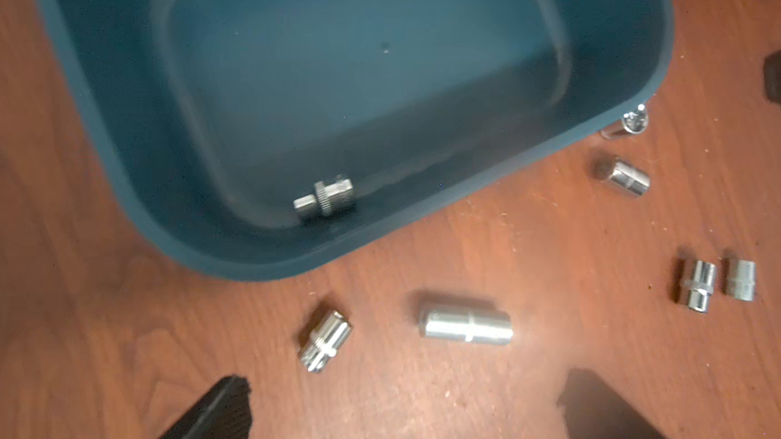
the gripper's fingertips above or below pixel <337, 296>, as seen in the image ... Below
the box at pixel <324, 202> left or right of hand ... Left
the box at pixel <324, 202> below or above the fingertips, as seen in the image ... Above
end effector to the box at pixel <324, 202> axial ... 3.6 in
